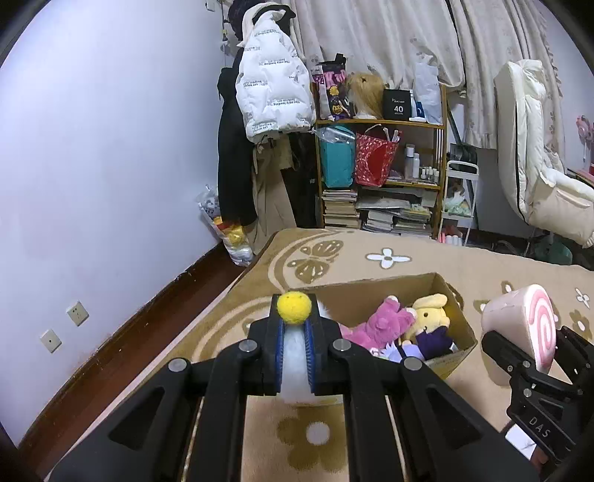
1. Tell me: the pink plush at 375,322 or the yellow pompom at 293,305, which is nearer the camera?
yellow pompom
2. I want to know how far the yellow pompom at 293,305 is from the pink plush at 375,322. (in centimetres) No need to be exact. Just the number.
25
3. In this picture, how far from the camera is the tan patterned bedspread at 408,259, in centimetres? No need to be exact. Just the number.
53
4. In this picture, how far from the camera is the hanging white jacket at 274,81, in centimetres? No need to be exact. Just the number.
78
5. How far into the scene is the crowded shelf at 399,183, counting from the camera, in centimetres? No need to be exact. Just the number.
110
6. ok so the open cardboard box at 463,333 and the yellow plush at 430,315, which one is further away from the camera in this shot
yellow plush
